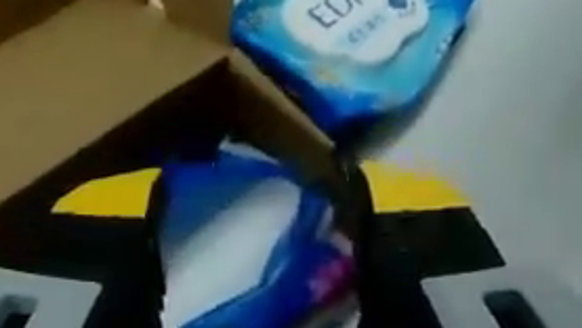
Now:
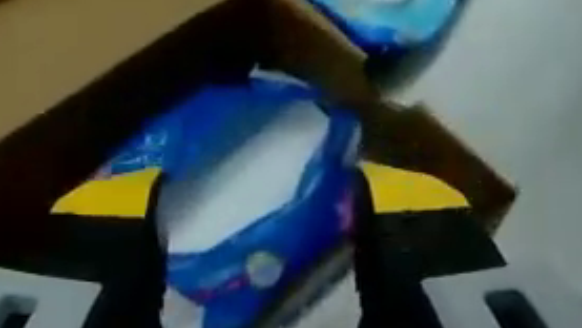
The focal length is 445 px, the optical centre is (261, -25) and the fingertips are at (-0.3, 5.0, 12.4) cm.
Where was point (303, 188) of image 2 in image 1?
[269, 273]
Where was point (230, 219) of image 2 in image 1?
[195, 302]
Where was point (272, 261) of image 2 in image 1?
out of view
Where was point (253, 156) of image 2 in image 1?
[219, 234]
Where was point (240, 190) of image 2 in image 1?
[207, 267]
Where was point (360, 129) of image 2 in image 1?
[331, 207]
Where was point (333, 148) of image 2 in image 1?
[302, 227]
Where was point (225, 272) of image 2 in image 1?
out of view
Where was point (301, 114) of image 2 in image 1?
[270, 190]
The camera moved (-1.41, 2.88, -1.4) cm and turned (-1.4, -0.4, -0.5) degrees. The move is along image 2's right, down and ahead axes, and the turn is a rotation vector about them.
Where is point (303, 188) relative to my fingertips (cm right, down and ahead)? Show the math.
Match in image 1: (269, 273)
Lens distortion: too large to triangulate
Depth by eye ≈ 17.2 cm
Right of the camera ≈ 1.8 cm
Down from the camera ≈ 9.0 cm
Offset = (right, down, depth) − fingertips = (1.8, 9.0, 17.2) − (-0.3, 5.0, 12.4) = (2.1, 4.0, 4.8) cm
Between the fingers? no
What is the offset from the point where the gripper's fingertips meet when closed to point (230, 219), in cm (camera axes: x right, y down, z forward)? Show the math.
Match in image 1: (195, 302)
Lens distortion: too large to triangulate
Depth by eye ≈ 16.3 cm
Right of the camera ≈ -1.3 cm
Down from the camera ≈ 10.0 cm
Offset = (right, down, depth) − fingertips = (-1.3, 10.0, 16.3) − (-0.3, 5.0, 12.4) = (-1.0, 5.0, 3.9) cm
Between the fingers? no
